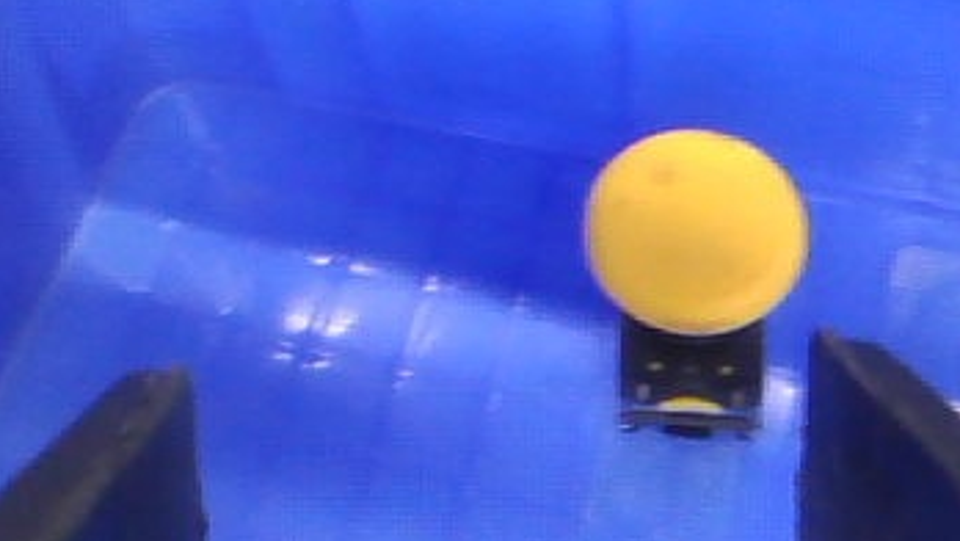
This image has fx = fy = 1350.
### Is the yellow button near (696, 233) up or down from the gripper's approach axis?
down

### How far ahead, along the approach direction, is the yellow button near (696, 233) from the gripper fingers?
approx. 116 mm

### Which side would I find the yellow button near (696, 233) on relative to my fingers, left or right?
right

